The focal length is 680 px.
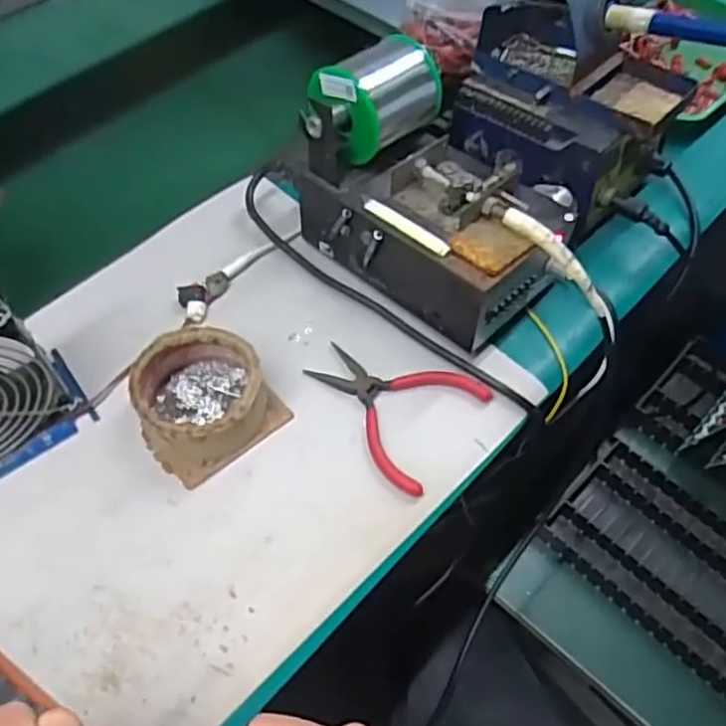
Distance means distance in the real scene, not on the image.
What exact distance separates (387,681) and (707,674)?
11.64 inches

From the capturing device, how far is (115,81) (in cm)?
75.1

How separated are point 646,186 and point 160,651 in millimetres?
531

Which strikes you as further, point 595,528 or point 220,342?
point 595,528

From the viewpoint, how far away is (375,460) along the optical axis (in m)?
0.449

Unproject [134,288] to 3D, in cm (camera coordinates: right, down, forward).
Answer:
(-18.2, -5.9, 53.9)

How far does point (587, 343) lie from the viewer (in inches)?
19.82

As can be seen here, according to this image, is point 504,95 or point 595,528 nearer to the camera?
point 504,95

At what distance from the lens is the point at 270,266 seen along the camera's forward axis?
0.539 metres

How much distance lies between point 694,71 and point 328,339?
48.5cm

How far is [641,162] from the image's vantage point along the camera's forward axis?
557 mm

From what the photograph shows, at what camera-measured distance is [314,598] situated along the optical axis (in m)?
0.408

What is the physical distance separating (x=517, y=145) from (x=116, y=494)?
0.400 meters

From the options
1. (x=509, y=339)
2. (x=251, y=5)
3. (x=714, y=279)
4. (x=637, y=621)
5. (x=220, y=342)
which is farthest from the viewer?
(x=714, y=279)

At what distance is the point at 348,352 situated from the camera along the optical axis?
1.634 feet

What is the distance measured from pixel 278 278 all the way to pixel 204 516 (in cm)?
19.6

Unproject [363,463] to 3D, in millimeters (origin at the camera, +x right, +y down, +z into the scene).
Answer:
(0, 68, 452)

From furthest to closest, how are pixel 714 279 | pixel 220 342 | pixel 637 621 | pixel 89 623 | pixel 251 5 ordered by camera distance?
pixel 714 279 → pixel 251 5 → pixel 637 621 → pixel 220 342 → pixel 89 623

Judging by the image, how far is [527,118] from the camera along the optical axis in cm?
52.6

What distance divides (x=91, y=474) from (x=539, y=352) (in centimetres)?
32.8

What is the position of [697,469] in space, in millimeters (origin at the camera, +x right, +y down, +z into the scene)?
(360, 115, 726)

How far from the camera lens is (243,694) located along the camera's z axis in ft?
1.243

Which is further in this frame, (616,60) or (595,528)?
(595,528)
